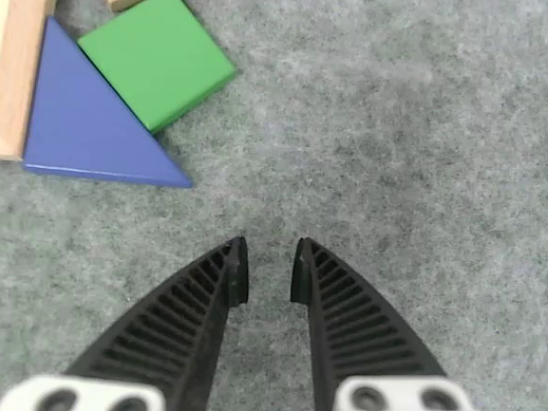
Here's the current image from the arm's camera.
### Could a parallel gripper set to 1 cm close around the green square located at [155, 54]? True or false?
False.

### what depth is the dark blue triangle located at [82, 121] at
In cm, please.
Approximately 12.8 cm.

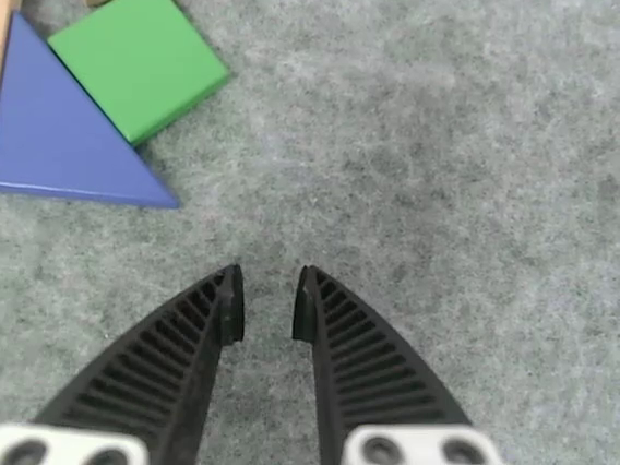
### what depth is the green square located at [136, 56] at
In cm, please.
Approximately 13.7 cm.

